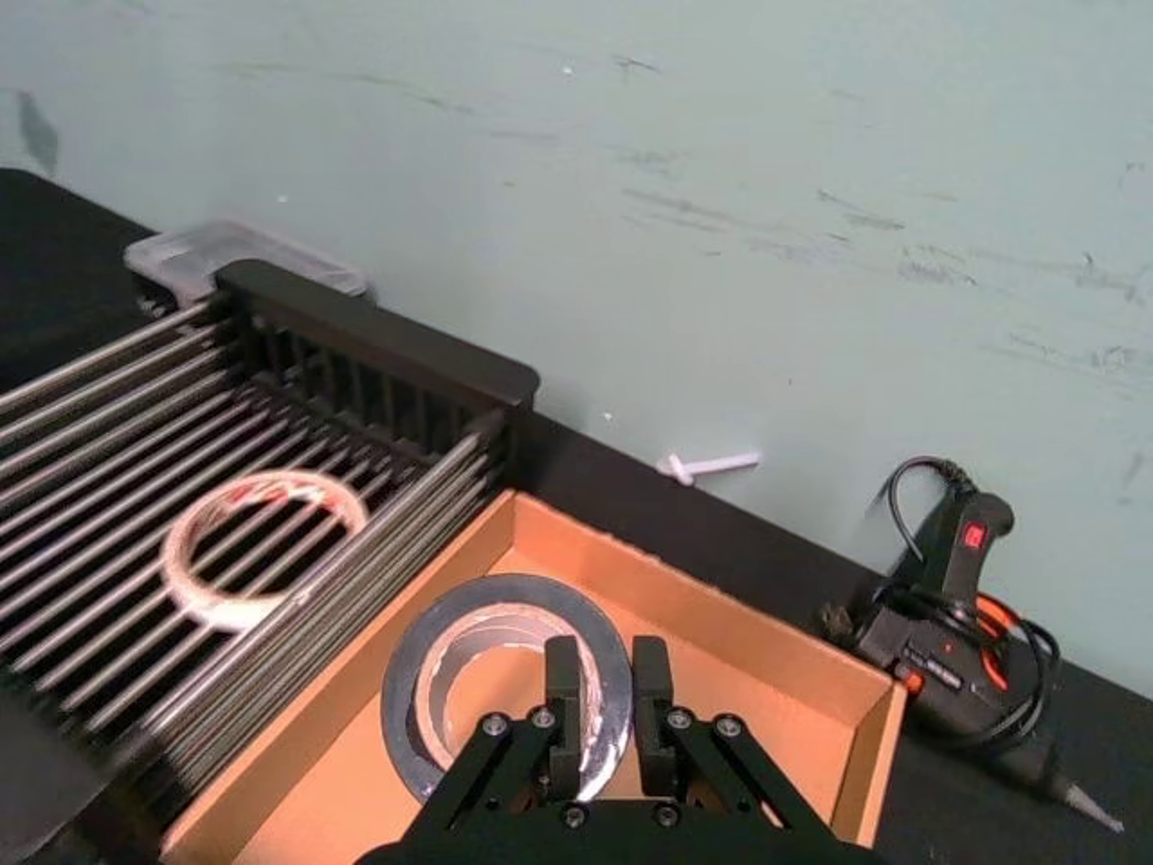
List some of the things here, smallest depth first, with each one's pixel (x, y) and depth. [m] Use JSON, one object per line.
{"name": "cardboard box", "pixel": [319, 783], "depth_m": 0.281}
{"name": "black metal roller rack", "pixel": [105, 680], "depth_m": 0.296}
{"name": "white tape roll", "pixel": [217, 610], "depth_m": 0.313}
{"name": "white plastic stick", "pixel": [672, 465], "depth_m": 0.440}
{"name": "clear plastic container", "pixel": [184, 264], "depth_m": 0.485}

